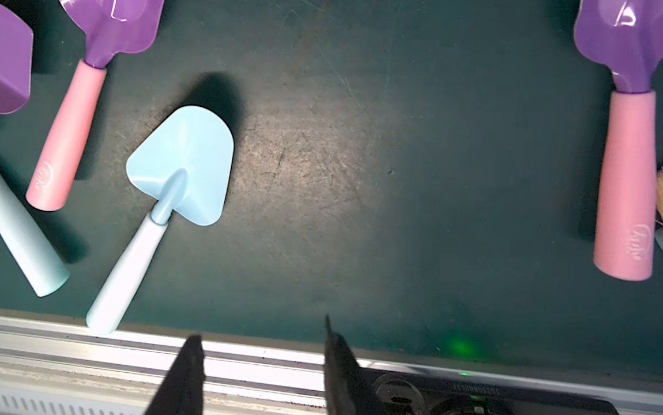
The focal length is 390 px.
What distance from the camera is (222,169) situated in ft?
0.803

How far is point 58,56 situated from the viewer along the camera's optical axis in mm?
219

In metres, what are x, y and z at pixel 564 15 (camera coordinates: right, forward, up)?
(0.123, 0.224, 0.097)

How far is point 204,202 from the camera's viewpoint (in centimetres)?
26.3

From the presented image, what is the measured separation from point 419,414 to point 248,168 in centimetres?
23.2

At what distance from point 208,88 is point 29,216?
179 mm

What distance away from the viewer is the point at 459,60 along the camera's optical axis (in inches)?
9.13

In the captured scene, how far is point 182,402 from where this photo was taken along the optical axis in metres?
0.074

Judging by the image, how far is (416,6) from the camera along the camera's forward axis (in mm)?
215

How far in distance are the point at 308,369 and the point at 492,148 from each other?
0.714 feet

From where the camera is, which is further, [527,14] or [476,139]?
[476,139]

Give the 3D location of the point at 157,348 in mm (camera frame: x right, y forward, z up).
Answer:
(-157, 344, -117)

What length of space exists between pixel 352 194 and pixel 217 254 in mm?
113

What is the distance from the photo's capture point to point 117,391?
370mm

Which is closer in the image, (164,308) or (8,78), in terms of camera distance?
(8,78)

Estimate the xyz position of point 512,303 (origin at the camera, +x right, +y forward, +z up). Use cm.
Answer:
(12.3, 31.7, -5.9)

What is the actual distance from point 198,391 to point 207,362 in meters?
0.284

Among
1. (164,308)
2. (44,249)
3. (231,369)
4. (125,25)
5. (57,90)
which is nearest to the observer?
(125,25)

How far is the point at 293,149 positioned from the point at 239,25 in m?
0.081

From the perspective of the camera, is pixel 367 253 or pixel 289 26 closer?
pixel 289 26

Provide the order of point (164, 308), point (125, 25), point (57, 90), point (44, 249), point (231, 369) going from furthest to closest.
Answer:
point (231, 369), point (164, 308), point (44, 249), point (57, 90), point (125, 25)

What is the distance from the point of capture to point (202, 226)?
28.5 centimetres

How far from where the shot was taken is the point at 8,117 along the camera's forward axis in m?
0.238
